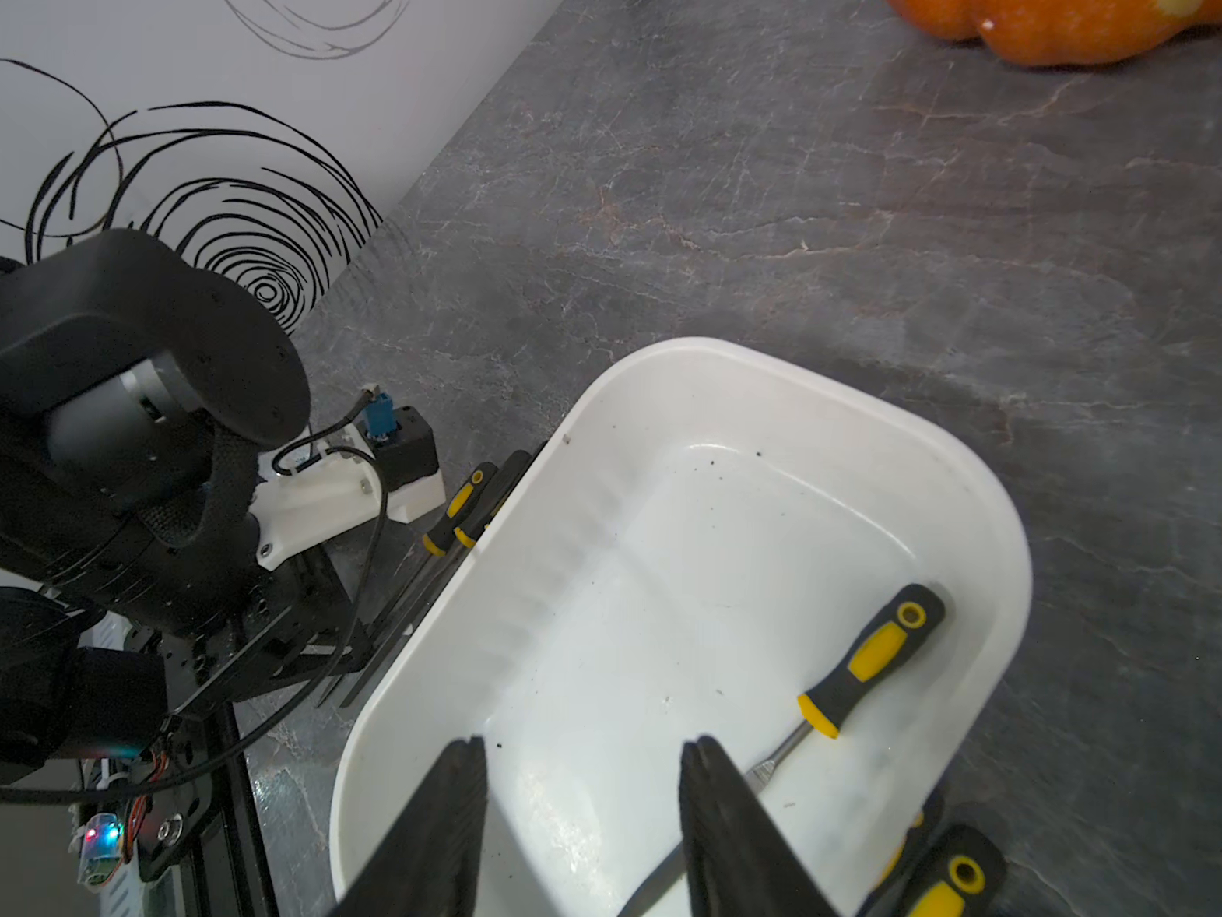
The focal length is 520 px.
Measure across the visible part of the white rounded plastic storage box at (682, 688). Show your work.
Actual size ~ 16.5 cm
Edges: (467, 557), (907, 825)
Apparent size = sqrt((907 - 467)**2 + (825 - 557)**2) = 515 px
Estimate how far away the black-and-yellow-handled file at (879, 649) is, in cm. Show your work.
Actual size ~ 6.2 cm
Edges: (810, 724), (933, 592)
Apparent size = sqrt((933 - 810)**2 + (724 - 592)**2) = 180 px
Distance = focal length * actual size / apparent size = 520 * 6.2 / 180 = 17.9 cm
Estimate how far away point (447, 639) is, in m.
0.226
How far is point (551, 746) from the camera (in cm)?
24.0
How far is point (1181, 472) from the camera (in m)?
0.177
